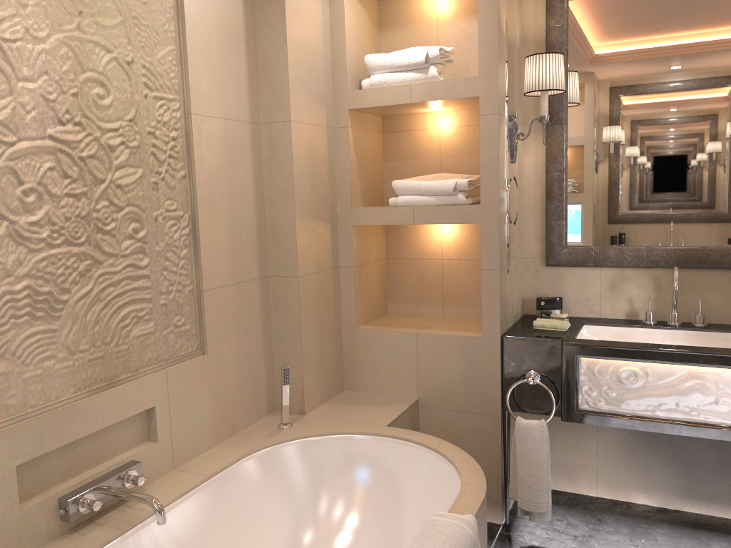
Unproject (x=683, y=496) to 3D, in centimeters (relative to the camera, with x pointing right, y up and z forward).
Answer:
(143, -100, 285)

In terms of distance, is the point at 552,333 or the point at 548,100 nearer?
the point at 552,333

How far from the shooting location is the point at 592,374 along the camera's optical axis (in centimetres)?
253

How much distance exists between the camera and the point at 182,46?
87.7 inches

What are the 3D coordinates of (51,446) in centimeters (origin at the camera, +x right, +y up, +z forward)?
(-88, -48, 177)

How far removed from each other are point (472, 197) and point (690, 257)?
0.97 meters

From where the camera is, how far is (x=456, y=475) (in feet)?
7.01

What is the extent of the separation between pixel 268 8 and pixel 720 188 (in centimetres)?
203

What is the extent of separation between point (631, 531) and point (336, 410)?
136cm

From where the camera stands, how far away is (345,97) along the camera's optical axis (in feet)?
9.37

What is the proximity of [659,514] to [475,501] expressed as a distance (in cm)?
141

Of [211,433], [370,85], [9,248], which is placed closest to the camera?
[9,248]

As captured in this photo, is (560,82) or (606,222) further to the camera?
(606,222)

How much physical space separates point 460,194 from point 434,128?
51cm

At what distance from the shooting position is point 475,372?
2.76 meters

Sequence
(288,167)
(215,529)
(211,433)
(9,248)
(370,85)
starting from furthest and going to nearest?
1. (370,85)
2. (288,167)
3. (211,433)
4. (215,529)
5. (9,248)

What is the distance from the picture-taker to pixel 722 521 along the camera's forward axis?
276cm

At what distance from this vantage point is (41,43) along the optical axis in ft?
5.73

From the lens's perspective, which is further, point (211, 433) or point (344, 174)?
point (344, 174)

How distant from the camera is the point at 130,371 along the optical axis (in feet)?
6.75

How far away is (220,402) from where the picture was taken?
8.02 ft

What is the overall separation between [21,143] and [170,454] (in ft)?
3.68

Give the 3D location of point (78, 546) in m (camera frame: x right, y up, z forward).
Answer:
(-0.79, -0.75, 1.74)
